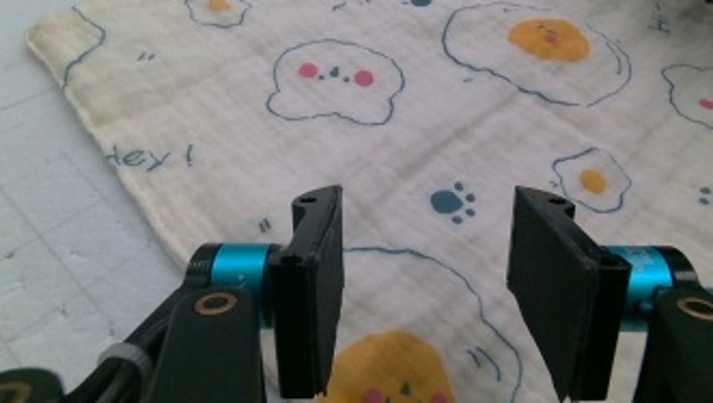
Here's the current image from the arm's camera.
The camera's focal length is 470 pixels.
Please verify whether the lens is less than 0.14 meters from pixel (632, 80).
nope
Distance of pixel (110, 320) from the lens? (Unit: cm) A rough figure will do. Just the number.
12
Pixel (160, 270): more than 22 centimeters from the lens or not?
nope
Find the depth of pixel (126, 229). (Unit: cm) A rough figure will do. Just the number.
14
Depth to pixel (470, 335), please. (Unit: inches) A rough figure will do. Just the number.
5
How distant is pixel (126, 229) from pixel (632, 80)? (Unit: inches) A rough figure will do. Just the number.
8
